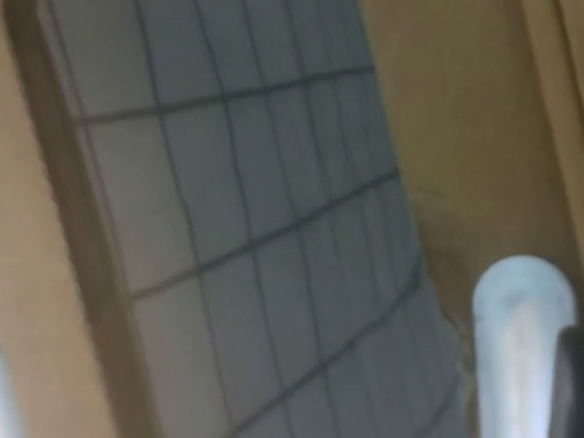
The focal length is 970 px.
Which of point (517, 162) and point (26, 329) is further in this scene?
point (26, 329)

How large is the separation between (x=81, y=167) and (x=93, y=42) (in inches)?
1.01

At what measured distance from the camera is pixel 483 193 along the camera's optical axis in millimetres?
147

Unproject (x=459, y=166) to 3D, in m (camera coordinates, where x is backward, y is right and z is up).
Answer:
(-0.148, 0.026, 0.008)

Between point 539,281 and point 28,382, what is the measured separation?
121 millimetres

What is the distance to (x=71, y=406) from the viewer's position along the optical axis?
0.209m

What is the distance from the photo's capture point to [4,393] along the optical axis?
22.9 centimetres

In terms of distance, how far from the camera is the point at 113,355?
0.203 meters

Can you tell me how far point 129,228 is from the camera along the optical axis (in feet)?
0.668

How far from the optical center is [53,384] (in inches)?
8.29

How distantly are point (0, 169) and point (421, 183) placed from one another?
98 mm

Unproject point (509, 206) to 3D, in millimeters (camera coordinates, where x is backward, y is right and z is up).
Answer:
(-145, 33, 2)

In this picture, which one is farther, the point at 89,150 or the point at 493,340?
the point at 89,150

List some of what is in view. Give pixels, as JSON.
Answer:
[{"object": "clear window", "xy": [246, 249]}]

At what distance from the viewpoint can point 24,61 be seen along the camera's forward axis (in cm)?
20.1

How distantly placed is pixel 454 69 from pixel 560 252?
32mm

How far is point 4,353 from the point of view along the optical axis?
0.714 feet

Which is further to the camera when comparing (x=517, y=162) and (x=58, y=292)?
(x=58, y=292)
